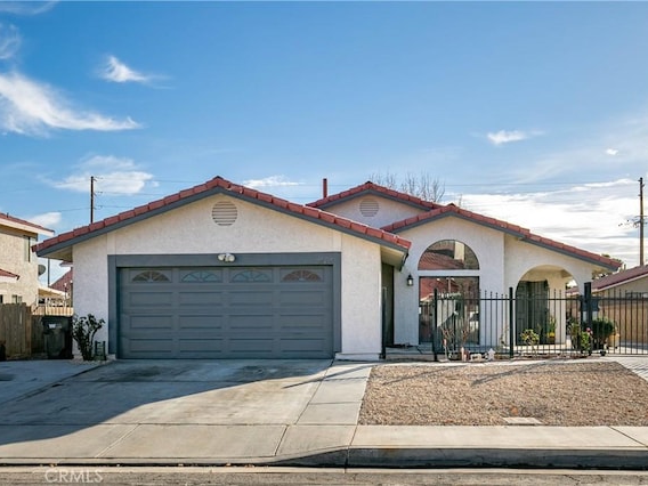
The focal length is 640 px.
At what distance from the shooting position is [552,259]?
1986cm

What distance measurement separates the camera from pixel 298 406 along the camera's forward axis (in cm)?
1059

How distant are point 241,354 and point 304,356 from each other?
1.49m

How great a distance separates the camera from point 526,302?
21.3 m

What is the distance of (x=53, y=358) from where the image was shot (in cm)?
1601

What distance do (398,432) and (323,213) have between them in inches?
280

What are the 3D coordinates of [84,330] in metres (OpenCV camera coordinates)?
(-5.69, 2.08, 15.46)

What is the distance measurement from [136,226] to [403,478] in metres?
10.5

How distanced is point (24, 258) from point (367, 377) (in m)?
18.2

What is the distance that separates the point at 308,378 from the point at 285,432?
3785 millimetres

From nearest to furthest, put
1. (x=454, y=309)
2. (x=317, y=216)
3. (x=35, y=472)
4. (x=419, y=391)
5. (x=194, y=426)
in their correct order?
(x=35, y=472) < (x=194, y=426) < (x=419, y=391) < (x=317, y=216) < (x=454, y=309)

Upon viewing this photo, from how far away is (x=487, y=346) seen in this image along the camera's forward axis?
18497 millimetres

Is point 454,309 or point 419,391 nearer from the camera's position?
point 419,391

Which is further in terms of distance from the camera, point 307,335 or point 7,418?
point 307,335

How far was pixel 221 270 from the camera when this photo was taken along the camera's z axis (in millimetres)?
15569

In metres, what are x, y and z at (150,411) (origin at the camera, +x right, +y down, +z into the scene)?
(-2.80, 2.71, 10.43)

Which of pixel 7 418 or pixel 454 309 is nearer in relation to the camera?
pixel 7 418

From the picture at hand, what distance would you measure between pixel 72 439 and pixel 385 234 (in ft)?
26.9

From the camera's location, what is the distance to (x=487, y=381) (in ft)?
39.9

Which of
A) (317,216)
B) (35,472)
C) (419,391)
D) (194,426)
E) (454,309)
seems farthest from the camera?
(454,309)

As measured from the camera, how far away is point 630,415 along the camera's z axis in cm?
989

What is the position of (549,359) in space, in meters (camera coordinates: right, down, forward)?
(5.15, 2.68, 14.66)

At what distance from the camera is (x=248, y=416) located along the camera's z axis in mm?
10015
